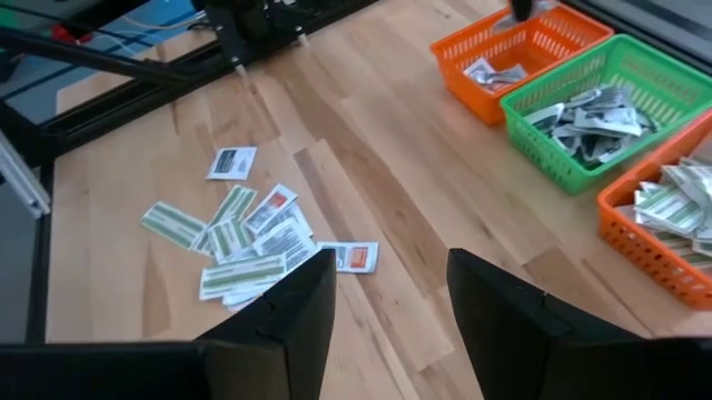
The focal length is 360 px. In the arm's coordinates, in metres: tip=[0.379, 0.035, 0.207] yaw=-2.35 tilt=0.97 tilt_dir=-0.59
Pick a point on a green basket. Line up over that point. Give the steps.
Green basket: pixel (671, 88)
Spot straight below the gripper: (446, 371)
Error right in the image ≈ 0.239 m
Error up in the image ≈ 0.230 m
Image right, in the arm's axes = (cos(yaw), sin(yaw)) = (cos(-2.35), sin(-2.35)) = (-0.703, -0.711)
Image up, in the arm's axes = (-sin(yaw), cos(yaw)) = (0.711, -0.703)
Move = error right * image right + error up * image up = 0.239 * (-0.703, -0.711) + 0.230 * (0.711, -0.703) = (-0.004, -0.332) m
New position = tip + move = (0.379, 0.035) + (-0.004, -0.332) = (0.375, -0.297) m
Distance to move = sqrt((-0.004)^2 + (-0.332)^2) = 0.332 m
Already lined up (within 0.02 m)? 0.332 >= 0.02, so no
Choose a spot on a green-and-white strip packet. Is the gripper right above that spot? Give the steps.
Green-and-white strip packet: pixel (179, 227)
Spot straight below the gripper: (446, 371)
Error right in the image ≈ -0.281 m
Error up in the image ≈ 0.158 m
Image right, in the arm's axes = (cos(yaw), sin(yaw)) = (cos(-2.35), sin(-2.35)) = (-0.703, -0.711)
Image up, in the arm's axes = (-sin(yaw), cos(yaw)) = (0.711, -0.703)
Move = error right * image right + error up * image up = -0.281 * (-0.703, -0.711) + 0.158 * (0.711, -0.703) = (0.310, 0.089) m
New position = tip + move = (0.379, 0.035) + (0.310, 0.089) = (0.689, 0.124) m
Distance to move = sqrt(0.310^2 + 0.089^2) = 0.323 m
Lined up (within 0.02 m)? 0.323 >= 0.02, so no
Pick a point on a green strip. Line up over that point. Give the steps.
Green strip: pixel (253, 276)
Spot straight below the gripper: (446, 371)
Error right in the image ≈ -0.176 m
Error up in the image ≈ 0.089 m
Image right, in the arm's axes = (cos(yaw), sin(yaw)) = (cos(-2.35), sin(-2.35)) = (-0.703, -0.711)
Image up, in the arm's axes = (-sin(yaw), cos(yaw)) = (0.711, -0.703)
Move = error right * image right + error up * image up = -0.176 * (-0.703, -0.711) + 0.089 * (0.711, -0.703) = (0.187, 0.063) m
New position = tip + move = (0.379, 0.035) + (0.187, 0.063) = (0.566, 0.098) m
Distance to move = sqrt(0.187^2 + 0.063^2) = 0.197 m
Already lined up (within 0.02 m)? 0.197 >= 0.02, so no
